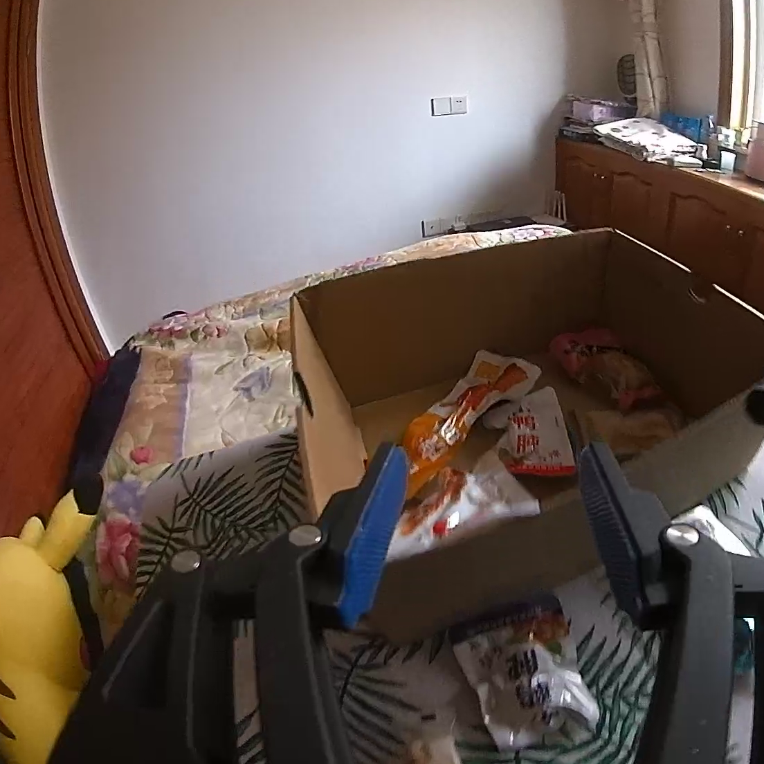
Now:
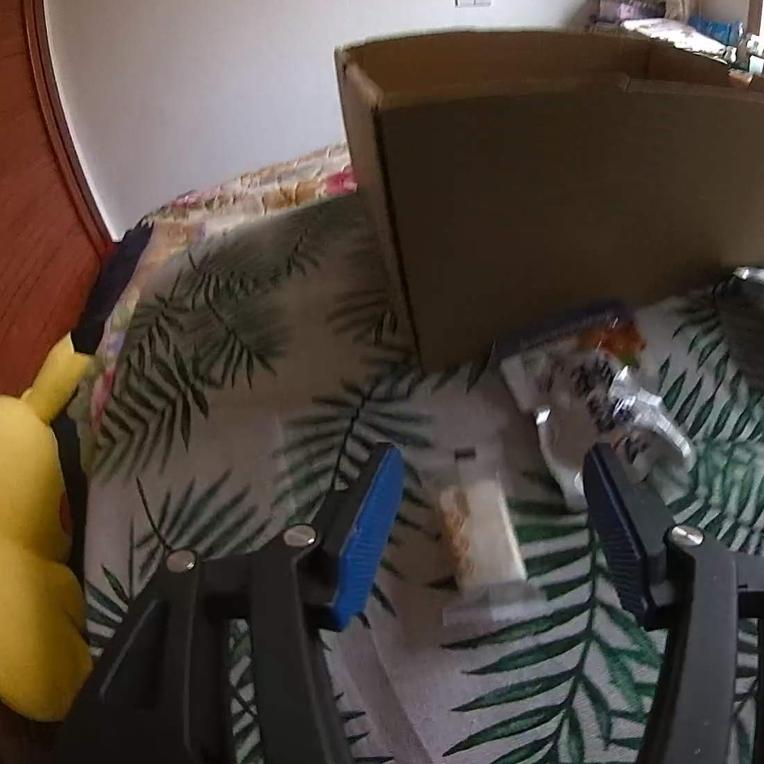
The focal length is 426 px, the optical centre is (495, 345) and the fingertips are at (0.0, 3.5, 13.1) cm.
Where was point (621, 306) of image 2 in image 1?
[551, 598]
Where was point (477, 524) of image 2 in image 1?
out of view
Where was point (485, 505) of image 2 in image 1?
[442, 756]
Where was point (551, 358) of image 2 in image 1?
[492, 643]
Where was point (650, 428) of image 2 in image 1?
[561, 705]
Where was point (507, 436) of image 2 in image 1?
[458, 701]
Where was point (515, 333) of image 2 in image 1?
[463, 624]
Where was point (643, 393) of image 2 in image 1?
[562, 672]
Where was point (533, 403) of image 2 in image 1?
[477, 679]
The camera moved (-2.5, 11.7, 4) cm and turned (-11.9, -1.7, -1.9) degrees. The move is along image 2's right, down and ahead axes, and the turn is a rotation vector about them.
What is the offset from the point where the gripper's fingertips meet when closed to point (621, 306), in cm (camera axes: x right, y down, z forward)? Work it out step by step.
In image 1: (551, 598)
Lens distortion: too large to triangulate
Estimated depth ≈ 19.3 cm
Right of the camera ≈ 5.9 cm
Down from the camera ≈ -1.8 cm
From the fingertips = (right, down, depth) - fingertips = (5.9, -1.8, 19.3) - (0.0, 3.5, 13.1) = (5.9, -5.3, 6.2) cm
If I closed now, would that point be between the fingertips? no
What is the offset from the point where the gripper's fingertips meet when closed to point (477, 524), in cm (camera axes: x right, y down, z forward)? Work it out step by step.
In image 1: out of view, so can't triangulate
Estimated depth ≈ 13.1 cm
Right of the camera ≈ -0.6 cm
Down from the camera ≈ 5.9 cm
From the fingertips = (right, down, depth) - fingertips = (-0.6, 5.9, 13.1) - (0.0, 3.5, 13.1) = (-0.6, 2.4, 0.0) cm
If I closed now, would that point be between the fingertips? no
